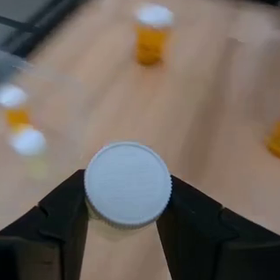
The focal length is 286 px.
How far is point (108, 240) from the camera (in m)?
0.251
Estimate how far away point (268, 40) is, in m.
0.417
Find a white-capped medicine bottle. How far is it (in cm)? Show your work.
Location: (128, 185)
Endpoints: (84, 186), (171, 186)
Size in the image = 171 - 84 = 87 px
True size: about 2.6 cm
Distance = focal length * true size / size in the image = 286 * 2.6 / 87 = 8.5 cm
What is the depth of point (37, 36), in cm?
42.5
